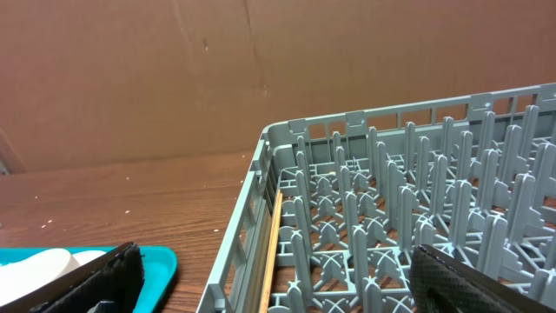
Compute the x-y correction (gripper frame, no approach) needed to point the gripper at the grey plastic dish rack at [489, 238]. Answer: 18.0 centimeters right, then 9.1 centimeters down
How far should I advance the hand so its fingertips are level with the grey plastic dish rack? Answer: approx. 11.5 centimeters
